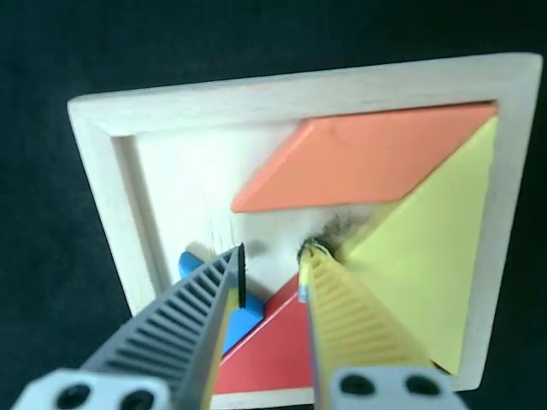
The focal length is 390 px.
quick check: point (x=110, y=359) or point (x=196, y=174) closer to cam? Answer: Point (x=110, y=359)
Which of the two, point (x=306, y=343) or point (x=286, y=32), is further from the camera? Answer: Point (x=306, y=343)
